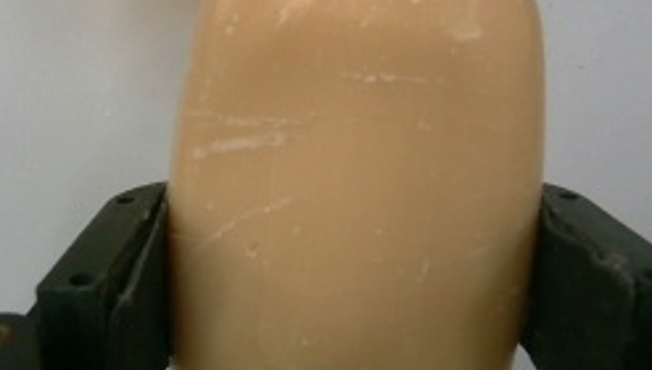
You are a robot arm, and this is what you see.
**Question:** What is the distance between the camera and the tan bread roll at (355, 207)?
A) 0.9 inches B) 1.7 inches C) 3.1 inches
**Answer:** C

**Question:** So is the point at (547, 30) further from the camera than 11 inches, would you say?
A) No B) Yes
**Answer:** A

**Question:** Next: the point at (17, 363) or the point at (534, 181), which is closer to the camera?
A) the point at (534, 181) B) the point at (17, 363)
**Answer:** B

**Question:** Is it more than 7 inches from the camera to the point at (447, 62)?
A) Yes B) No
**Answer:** B

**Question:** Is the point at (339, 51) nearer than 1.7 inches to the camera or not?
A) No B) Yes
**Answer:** A

